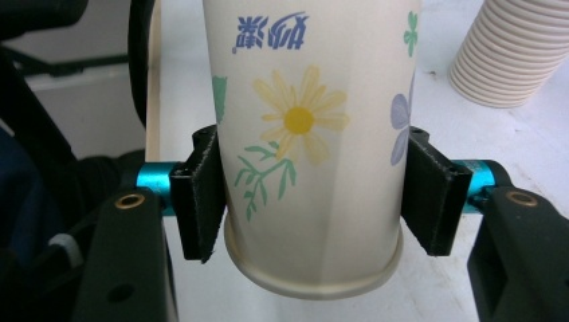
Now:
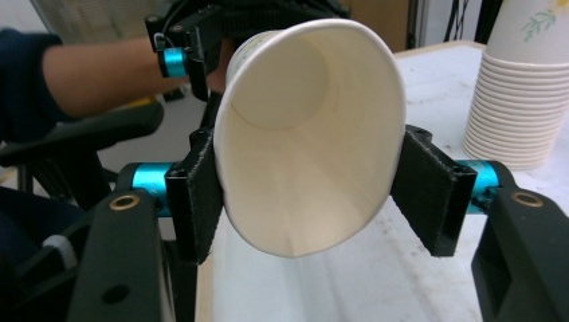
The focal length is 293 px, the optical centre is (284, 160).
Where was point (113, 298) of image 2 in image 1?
on the gripper
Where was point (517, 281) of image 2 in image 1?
on the gripper
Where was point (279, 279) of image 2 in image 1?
hidden
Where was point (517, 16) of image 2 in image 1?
out of view
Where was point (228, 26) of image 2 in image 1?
out of view
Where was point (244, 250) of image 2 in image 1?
hidden
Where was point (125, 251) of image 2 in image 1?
on the gripper
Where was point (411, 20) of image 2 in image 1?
out of view
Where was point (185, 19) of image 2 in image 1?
out of view
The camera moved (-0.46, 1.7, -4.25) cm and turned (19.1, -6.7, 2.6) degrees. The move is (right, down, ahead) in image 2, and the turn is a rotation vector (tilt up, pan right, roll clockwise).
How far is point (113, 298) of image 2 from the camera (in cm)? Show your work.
In image 1: it moves with the camera, so can't triangulate
Depth ≈ 4.9 cm
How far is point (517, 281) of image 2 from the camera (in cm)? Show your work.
In image 1: it moves with the camera, so can't triangulate
Depth ≈ 5.7 cm
